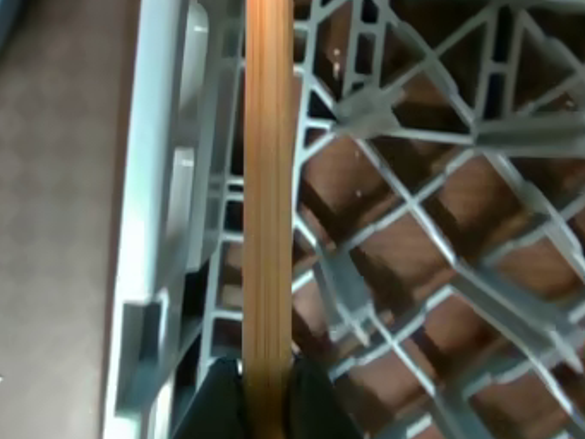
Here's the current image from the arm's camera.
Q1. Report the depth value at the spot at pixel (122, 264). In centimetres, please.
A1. 13.3 centimetres.

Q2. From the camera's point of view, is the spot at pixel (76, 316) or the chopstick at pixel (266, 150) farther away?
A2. Farther: the spot at pixel (76, 316)

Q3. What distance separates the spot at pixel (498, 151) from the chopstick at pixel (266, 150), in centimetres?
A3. That's roughly 13.5 centimetres.

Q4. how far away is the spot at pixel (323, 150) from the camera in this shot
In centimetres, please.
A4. Its depth is about 22.4 centimetres.

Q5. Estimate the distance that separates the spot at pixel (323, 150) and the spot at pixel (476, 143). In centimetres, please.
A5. Roughly 5.7 centimetres in a straight line.

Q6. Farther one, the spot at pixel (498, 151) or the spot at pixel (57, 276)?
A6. The spot at pixel (57, 276) is further away.

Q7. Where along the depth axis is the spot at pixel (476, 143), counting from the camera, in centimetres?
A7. It's 20.9 centimetres away.

